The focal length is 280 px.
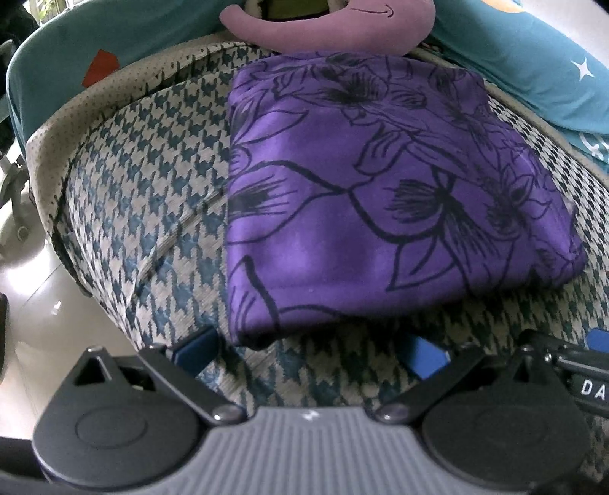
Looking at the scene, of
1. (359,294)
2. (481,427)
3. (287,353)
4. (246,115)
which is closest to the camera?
(481,427)

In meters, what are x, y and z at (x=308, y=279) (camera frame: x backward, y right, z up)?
(-0.119, -0.002, -0.007)

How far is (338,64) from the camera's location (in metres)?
0.193

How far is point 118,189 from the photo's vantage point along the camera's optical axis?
0.605 ft

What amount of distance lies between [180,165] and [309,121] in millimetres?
108

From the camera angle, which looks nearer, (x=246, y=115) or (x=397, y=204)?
(x=397, y=204)

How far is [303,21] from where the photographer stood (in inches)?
10.11

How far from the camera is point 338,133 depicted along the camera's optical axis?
0.149 meters

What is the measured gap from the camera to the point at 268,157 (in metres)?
0.144

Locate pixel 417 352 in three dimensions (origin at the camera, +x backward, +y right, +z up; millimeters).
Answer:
(-113, 46, -39)

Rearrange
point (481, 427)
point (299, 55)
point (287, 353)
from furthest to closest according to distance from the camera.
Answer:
point (299, 55), point (287, 353), point (481, 427)

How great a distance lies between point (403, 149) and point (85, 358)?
0.596ft

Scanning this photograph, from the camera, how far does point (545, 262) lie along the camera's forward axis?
14.3cm

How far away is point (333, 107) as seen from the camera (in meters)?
0.160

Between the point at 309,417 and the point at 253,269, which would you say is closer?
the point at 309,417

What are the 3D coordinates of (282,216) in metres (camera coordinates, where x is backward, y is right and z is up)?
(-0.132, -0.014, 0.022)

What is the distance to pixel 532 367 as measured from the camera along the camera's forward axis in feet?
0.220

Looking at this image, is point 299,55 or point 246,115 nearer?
point 246,115

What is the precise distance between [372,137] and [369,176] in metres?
0.033

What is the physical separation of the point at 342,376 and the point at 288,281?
0.057m

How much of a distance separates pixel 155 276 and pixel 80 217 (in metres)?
0.125

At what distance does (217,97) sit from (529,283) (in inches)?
11.73

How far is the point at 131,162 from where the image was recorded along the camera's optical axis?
0.194 metres
